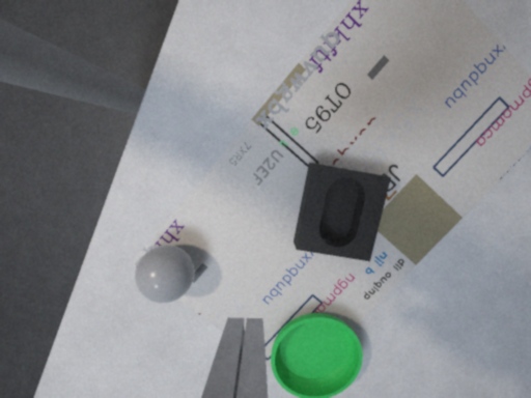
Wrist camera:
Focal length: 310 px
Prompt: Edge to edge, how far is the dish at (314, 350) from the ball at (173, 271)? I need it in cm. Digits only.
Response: 11.0

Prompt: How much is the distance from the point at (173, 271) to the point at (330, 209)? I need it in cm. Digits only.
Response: 16.8

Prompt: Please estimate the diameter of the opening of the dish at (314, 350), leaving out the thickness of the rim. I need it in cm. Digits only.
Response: 9.3

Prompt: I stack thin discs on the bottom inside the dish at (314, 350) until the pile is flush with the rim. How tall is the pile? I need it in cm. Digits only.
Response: 1.9

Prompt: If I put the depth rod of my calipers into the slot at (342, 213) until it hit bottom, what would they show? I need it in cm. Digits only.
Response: 2.2

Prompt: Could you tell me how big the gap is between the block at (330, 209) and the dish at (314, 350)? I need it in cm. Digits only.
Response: 7.1

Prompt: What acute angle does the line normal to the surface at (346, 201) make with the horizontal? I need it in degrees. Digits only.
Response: 90

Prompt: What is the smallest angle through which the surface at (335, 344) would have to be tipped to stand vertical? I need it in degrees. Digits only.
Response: 90

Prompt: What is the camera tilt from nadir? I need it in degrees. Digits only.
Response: 10

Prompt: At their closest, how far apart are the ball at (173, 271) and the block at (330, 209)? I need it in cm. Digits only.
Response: 10.5

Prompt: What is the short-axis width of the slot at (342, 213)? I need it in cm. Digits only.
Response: 3.9

